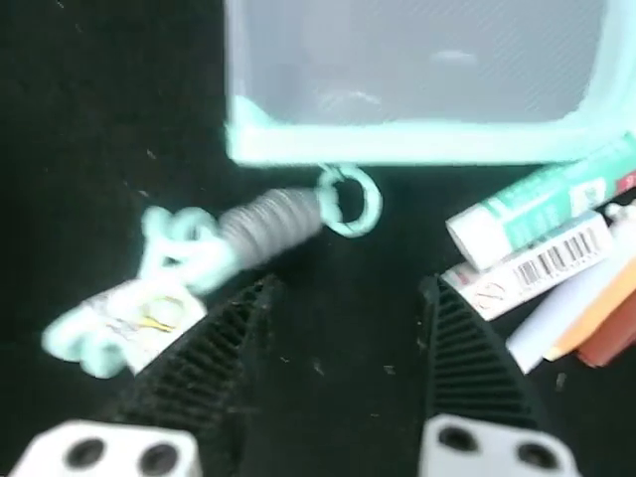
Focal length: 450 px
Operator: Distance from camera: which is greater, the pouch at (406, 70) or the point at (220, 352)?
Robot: The pouch at (406, 70)
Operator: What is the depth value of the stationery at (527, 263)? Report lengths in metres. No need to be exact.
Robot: Approximately 0.16 m
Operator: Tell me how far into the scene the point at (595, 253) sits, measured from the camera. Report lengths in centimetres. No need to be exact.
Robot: Approximately 16 cm
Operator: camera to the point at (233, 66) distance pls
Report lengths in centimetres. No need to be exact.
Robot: Approximately 15 cm
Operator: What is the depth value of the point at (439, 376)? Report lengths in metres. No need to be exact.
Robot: Approximately 0.09 m
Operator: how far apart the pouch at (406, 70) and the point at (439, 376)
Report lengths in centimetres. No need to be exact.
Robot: Approximately 11 cm
